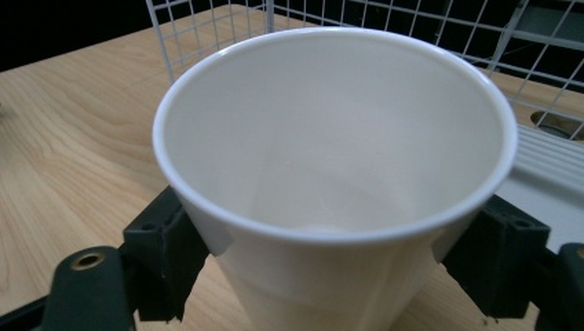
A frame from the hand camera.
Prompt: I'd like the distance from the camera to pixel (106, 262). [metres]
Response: Pixel (106, 262) sits about 0.060 m away.

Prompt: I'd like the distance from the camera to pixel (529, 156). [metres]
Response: Pixel (529, 156) sits about 0.228 m away.

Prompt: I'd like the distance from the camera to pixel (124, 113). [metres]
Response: Pixel (124, 113) sits about 0.300 m away.

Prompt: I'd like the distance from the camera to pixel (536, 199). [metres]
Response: Pixel (536, 199) sits about 0.197 m away.

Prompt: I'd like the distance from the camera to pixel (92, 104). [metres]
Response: Pixel (92, 104) sits about 0.313 m away.

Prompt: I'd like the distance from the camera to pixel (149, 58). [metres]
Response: Pixel (149, 58) sits about 0.396 m away.

